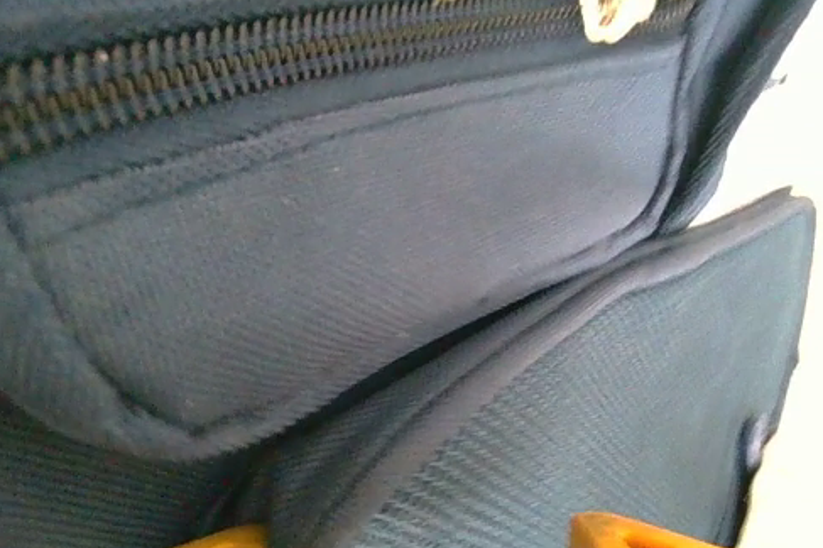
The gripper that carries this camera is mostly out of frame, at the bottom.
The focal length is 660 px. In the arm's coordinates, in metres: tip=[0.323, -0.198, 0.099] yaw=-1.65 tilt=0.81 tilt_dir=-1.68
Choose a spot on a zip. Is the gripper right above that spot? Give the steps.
Zip: at (22, 107)
Where the gripper would land: (421, 545)
Error right in the image ≈ -0.033 m
Error up in the image ≈ 0.065 m
Image right, in the arm's axes = (cos(yaw), sin(yaw)) = (cos(-1.65), sin(-1.65)) = (-0.079, -0.997)
Image up, in the arm's axes = (-sin(yaw), cos(yaw)) = (0.997, -0.079)
Move = error right * image right + error up * image up = -0.033 * (-0.079, -0.997) + 0.065 * (0.997, -0.079) = (0.067, 0.028) m
Goal = tip + move = (0.323, -0.198) + (0.067, 0.028) = (0.390, -0.170) m
Distance to move = sqrt(0.067^2 + 0.028^2) = 0.073 m
Lined up (within 0.02 m)? 0.073 >= 0.02, so no
